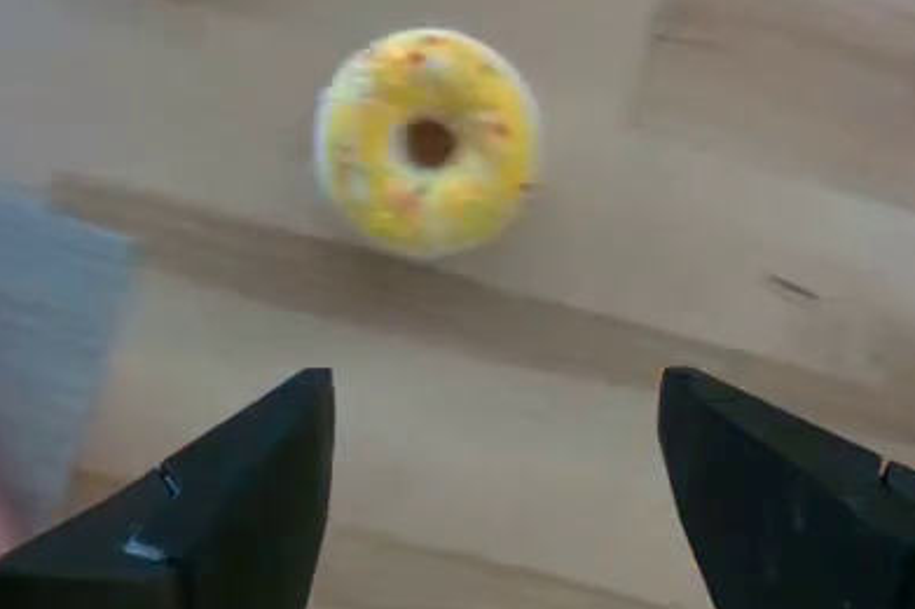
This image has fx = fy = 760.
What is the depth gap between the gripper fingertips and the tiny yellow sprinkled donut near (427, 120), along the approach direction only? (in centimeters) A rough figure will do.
About 8 cm
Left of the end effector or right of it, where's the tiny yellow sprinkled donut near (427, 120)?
Left
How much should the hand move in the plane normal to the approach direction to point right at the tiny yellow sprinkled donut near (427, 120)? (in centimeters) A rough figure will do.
Left by 1 cm, up by 3 cm
